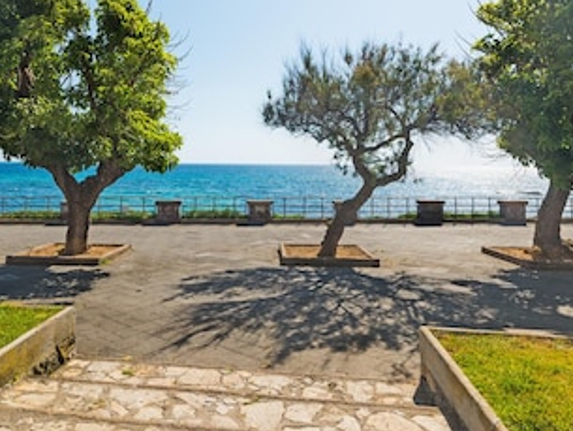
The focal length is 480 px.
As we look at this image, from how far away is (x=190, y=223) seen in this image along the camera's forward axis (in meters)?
19.0

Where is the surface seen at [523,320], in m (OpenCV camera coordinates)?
(3.43, 1.46, 7.75)

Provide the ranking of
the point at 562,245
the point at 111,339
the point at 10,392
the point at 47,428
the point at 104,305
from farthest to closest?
the point at 562,245 → the point at 104,305 → the point at 111,339 → the point at 10,392 → the point at 47,428

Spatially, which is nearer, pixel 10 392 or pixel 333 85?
pixel 10 392

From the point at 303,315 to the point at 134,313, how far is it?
8.58 feet

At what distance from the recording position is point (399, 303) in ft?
28.0

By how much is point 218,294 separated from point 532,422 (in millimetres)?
5601

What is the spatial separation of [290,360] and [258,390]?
3.27ft

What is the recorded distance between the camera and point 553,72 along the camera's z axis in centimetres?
1041

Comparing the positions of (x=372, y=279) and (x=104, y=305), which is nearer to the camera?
(x=104, y=305)

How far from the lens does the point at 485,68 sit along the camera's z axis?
12.2 m

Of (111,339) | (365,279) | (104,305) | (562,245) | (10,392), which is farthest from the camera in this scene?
(562,245)

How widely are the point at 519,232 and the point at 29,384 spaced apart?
55.6 feet

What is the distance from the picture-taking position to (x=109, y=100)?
9.62 m

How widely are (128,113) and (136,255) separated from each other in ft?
12.9

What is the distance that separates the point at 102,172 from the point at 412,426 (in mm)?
8810

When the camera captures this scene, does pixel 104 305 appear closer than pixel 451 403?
No

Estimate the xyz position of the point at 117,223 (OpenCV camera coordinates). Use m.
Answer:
(-6.73, 0.20, 18.56)

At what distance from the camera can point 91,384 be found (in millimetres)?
4826

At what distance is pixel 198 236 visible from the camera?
51.4ft

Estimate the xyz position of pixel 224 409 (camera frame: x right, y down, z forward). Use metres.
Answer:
(-0.57, 1.64, 4.45)

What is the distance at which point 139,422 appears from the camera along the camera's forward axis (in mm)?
3737

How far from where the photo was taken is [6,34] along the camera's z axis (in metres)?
9.06
